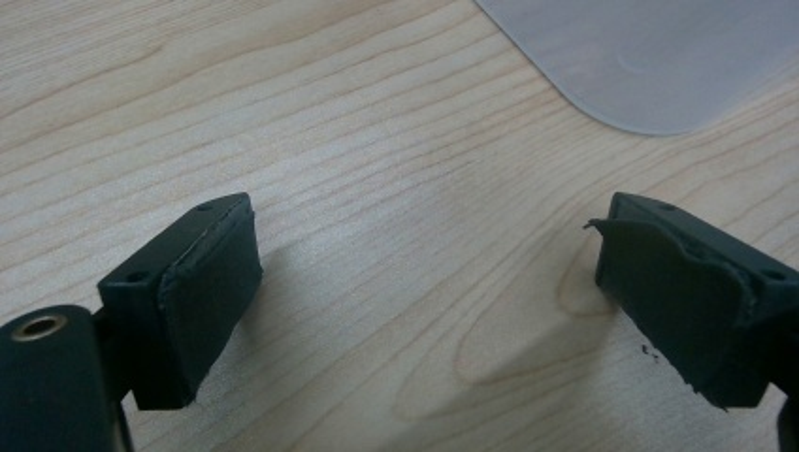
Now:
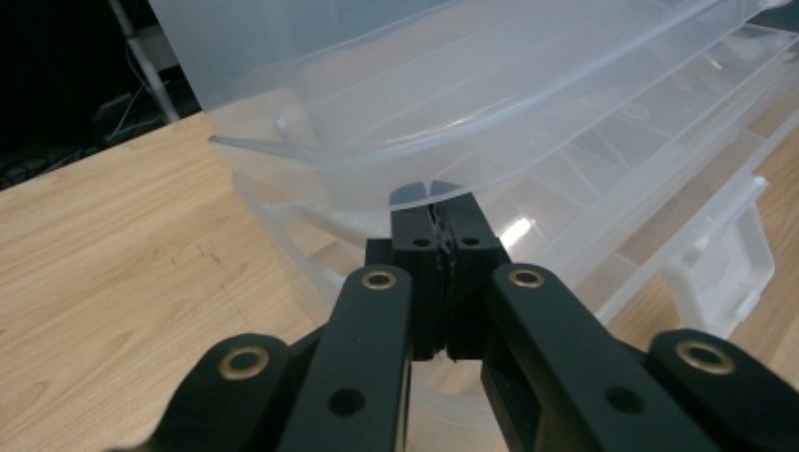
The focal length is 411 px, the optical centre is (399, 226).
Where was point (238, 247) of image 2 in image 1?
out of view
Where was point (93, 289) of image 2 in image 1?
out of view
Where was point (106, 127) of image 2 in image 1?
out of view
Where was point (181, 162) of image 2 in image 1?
out of view
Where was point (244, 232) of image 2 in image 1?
out of view
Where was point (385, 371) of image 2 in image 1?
on the gripper
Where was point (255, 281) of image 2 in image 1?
out of view
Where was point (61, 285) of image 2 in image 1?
out of view
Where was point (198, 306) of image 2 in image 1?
out of view
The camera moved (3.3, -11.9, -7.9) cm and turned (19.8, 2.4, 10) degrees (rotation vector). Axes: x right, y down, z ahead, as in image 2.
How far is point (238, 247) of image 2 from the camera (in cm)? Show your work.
In image 1: out of view, so can't triangulate
Estimated depth ~ 31.7 cm
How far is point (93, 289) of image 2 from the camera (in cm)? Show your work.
In image 1: out of view, so can't triangulate
Estimated depth ~ 29.6 cm
